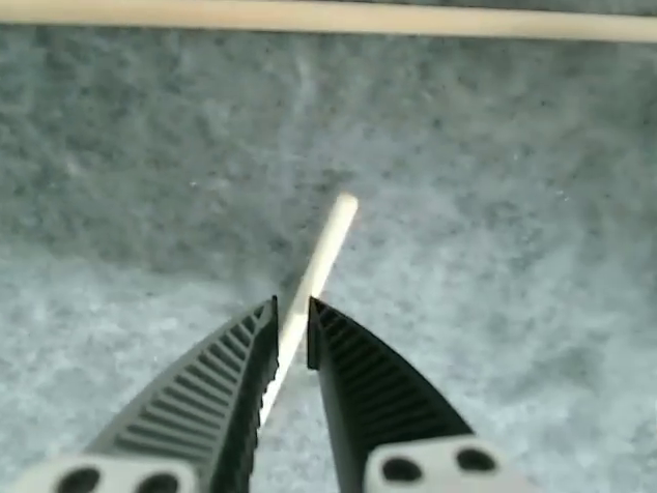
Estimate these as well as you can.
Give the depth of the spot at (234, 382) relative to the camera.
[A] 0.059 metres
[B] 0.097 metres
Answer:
B
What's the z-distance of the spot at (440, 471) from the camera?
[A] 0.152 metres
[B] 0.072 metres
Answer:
B
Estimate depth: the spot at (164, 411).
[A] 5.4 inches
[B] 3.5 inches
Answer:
B
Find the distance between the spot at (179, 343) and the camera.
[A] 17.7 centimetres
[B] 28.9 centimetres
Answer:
A
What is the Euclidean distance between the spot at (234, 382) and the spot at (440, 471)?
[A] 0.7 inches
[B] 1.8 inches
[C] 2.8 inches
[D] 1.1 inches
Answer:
B
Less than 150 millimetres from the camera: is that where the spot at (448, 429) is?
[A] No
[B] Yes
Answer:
B
